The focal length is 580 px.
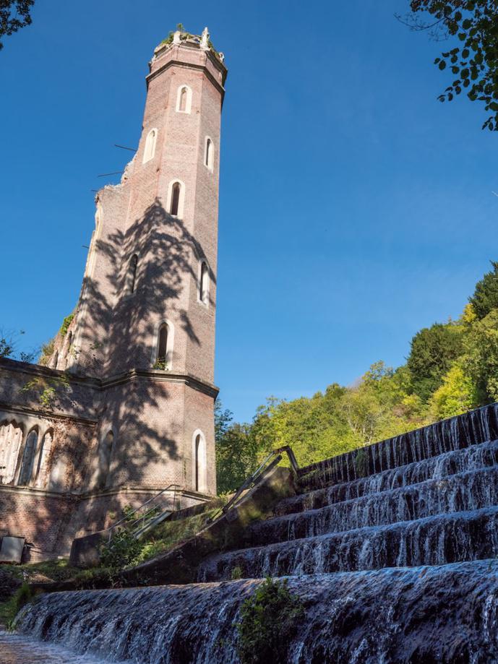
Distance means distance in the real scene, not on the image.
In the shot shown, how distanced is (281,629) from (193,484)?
14.7 m

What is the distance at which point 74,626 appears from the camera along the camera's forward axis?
7641mm

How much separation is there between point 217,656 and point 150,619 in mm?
1390

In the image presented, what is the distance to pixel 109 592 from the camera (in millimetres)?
8141

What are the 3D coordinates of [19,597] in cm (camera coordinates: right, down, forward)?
(-412, 476, 1042)

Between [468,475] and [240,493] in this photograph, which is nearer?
[468,475]

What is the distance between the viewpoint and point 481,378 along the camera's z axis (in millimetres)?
29625

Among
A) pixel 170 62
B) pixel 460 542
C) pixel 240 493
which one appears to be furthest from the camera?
pixel 170 62

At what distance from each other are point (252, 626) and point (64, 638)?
407 centimetres

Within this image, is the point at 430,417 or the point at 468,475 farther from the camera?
the point at 430,417

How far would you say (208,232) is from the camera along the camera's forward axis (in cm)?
2428

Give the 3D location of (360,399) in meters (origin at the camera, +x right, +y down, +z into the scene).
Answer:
(9.97, 6.02, 52.00)

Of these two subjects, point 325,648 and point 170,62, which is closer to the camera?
point 325,648

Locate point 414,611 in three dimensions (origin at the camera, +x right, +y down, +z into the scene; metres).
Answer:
(1.16, 1.95, 4.06)

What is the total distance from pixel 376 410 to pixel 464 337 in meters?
12.7

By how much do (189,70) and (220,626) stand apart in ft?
86.8

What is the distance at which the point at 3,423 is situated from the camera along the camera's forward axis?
19938mm

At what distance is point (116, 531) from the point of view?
15422 millimetres

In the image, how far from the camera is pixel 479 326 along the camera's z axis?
31.8m

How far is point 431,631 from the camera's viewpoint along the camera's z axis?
12.6 ft

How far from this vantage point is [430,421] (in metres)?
41.2

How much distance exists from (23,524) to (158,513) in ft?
17.1

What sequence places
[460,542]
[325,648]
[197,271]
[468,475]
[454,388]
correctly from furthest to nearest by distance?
[454,388]
[197,271]
[468,475]
[460,542]
[325,648]
